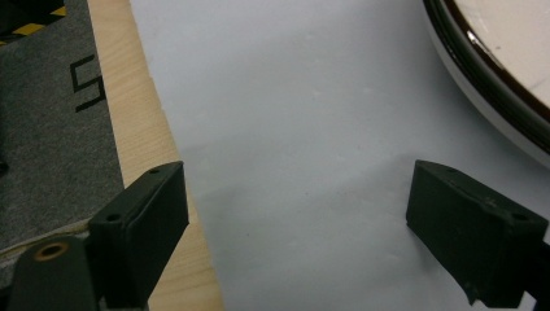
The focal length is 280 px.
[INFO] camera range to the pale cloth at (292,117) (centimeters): 11.6
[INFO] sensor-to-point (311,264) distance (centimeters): 10.1
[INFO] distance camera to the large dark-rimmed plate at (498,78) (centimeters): 6.5
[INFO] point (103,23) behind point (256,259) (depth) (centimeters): 6.9
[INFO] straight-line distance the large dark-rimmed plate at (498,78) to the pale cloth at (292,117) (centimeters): 6.8
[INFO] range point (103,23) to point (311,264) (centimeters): 18.6
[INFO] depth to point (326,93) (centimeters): 11.6
